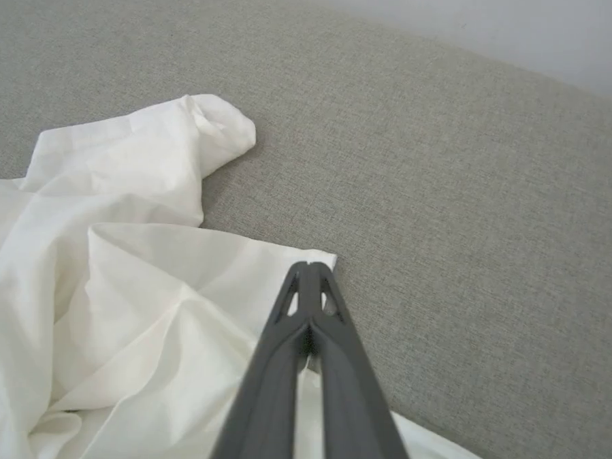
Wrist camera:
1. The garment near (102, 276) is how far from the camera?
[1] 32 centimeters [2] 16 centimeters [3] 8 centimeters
2
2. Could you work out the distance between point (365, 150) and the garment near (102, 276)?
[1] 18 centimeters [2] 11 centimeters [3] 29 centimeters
1
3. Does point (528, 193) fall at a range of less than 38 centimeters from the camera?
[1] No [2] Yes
2
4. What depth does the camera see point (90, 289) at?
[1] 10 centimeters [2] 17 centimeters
2
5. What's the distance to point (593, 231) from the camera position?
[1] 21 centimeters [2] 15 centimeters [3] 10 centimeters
1
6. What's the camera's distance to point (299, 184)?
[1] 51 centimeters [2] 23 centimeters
2
